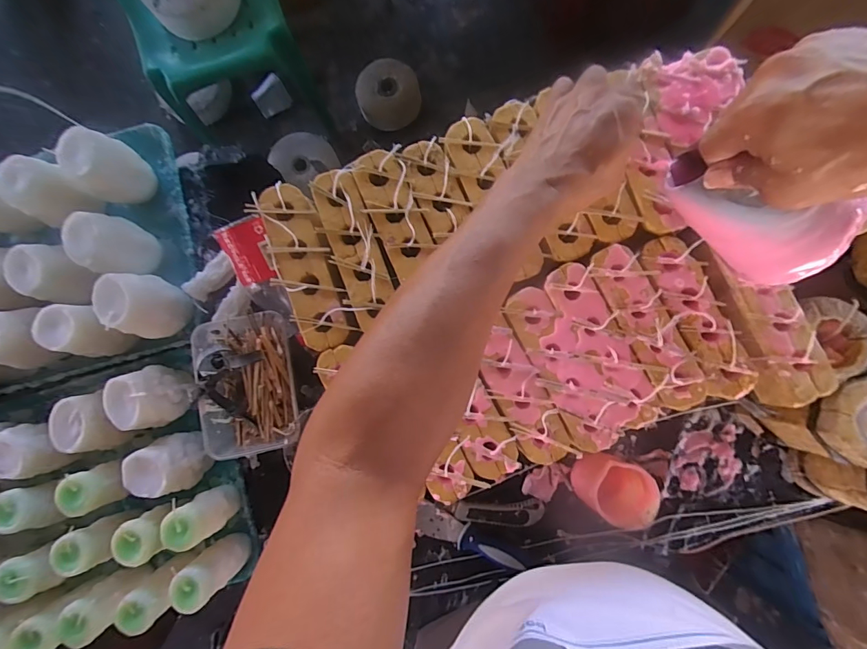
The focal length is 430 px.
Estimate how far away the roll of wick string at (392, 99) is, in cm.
139.2
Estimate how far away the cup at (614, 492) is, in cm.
54.8
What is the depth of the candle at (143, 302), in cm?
59.0
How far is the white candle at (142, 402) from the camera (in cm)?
59.8
